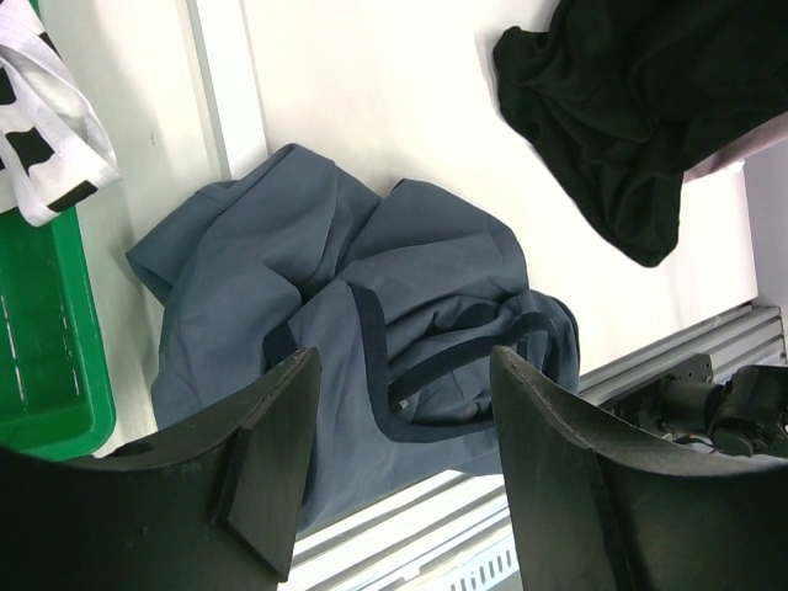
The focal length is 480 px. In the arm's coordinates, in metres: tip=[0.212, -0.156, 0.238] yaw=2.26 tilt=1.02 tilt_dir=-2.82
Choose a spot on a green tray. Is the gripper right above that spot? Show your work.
Green tray: pixel (56, 394)
Going straight down, the gripper lands at: (277, 340)
Offset right in the image ≈ -0.115 m
Offset up in the image ≈ -0.033 m
Image right, in the arm's axes = (cos(yaw), sin(yaw)) = (cos(2.26), sin(2.26)) = (-0.636, 0.772)
Image up, in the arm's axes = (-sin(yaw), cos(yaw)) = (-0.772, -0.636)
Move = offset right · image right + offset up · image up = -0.115 · (-0.636, 0.772) + (-0.033) · (-0.772, -0.636) = (0.099, -0.068) m
Goal = tip + move = (0.212, -0.156) + (0.099, -0.068) = (0.311, -0.224) m
Distance to move = √(0.099² + (-0.068)²) = 0.120 m
Lined up (within 0.02 m)? 0.120 ≥ 0.02, so no
